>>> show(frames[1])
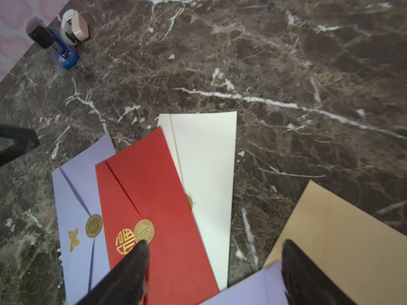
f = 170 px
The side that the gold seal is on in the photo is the left.
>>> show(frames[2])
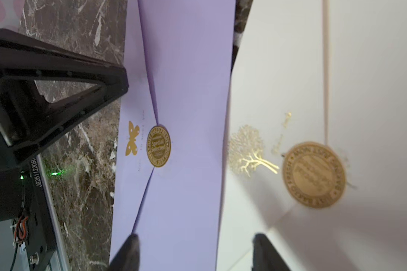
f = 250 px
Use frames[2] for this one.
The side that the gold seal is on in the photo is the right.
